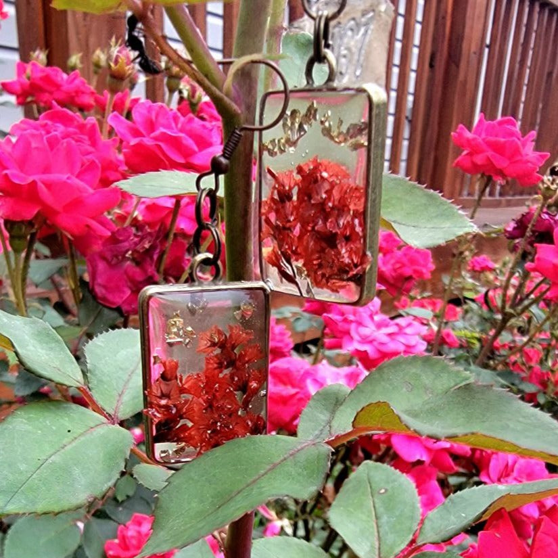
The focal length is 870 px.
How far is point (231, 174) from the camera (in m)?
0.11
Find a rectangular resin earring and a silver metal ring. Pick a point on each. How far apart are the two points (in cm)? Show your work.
Rectangular resin earring: pixel (322, 186), depth: about 12.2 cm
Silver metal ring: pixel (329, 63), depth: about 11.6 cm
Gap across the image: about 1.6 cm
Depth gap = 12.2 - 11.6 = 0.6 cm
Straight-line distance = sqrt(gap across the image^2 + depth gap^2) = sqrt(1.6^2 + 0.6^2) = 1.7 cm
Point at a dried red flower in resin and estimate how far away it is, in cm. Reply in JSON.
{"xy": [316, 226], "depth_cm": 12.2}
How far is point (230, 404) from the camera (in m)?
0.12
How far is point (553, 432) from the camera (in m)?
0.09
